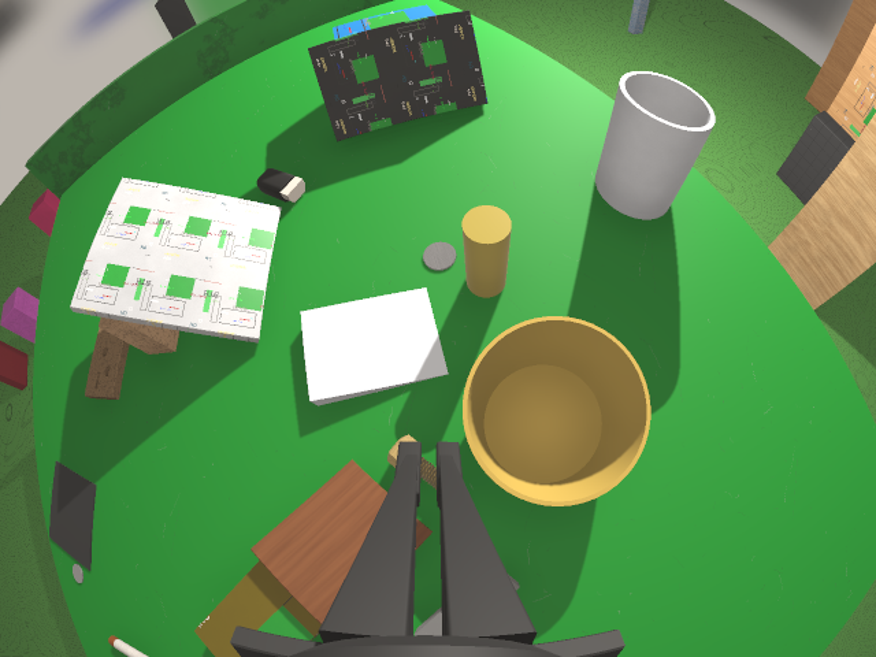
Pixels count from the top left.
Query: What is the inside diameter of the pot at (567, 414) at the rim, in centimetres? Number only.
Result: 9.6
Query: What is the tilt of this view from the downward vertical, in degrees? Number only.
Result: 23
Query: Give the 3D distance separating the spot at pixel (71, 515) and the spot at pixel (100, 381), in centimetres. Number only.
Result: 14.9
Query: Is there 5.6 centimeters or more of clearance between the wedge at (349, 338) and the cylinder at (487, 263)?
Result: no
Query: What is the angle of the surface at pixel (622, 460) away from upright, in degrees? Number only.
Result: 7
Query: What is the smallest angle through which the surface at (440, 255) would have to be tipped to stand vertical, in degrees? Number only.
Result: 90
